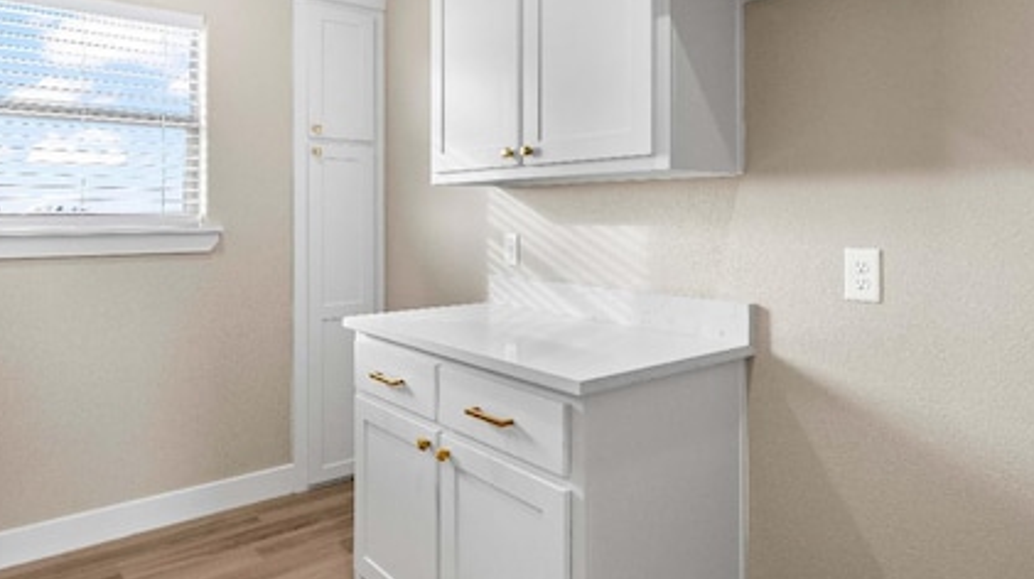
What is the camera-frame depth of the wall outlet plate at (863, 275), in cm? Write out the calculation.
Edges: (863, 247), (863, 303)
Physical size across the view ≈ 13.3 cm
Size in pixels = 303 - 247 = 56 px
Focal length ≈ 710 px
Depth = focal length · physical size / size in pixels = 710 · 13.3 / 56 = 168.6 cm
